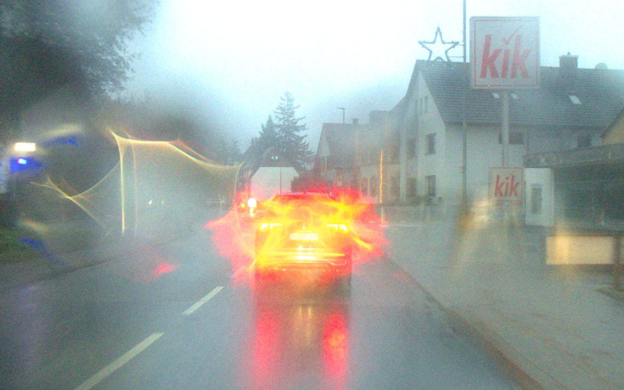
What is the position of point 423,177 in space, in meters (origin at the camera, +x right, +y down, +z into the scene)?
(8.06, -1.19, 53.26)

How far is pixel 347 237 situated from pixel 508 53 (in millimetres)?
11148

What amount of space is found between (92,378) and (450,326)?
452 cm

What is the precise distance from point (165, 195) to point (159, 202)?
2.86m

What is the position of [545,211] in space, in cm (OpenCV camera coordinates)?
(1228, 83, 3860)

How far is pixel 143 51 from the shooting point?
25.7 m

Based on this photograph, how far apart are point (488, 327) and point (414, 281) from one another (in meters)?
5.75

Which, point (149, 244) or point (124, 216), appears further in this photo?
point (124, 216)

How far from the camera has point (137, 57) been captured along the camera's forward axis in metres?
25.8

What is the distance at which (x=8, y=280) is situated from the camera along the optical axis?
13968 mm

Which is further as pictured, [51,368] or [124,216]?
[124,216]

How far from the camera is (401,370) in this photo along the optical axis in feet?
22.9

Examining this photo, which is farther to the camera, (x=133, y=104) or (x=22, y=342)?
(x=133, y=104)

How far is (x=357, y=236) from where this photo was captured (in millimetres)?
12967

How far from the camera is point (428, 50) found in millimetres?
22813

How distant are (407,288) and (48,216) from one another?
30521mm

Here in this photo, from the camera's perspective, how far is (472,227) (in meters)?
21.8

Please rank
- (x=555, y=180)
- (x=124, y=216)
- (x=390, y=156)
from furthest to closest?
(x=390, y=156), (x=124, y=216), (x=555, y=180)

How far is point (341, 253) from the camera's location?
12.8 meters

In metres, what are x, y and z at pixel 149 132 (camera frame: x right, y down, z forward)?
(-5.13, -1.88, 23.55)

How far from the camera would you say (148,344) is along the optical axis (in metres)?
7.68

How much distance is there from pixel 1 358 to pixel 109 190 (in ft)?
162

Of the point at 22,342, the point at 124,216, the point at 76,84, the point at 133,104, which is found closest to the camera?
the point at 22,342
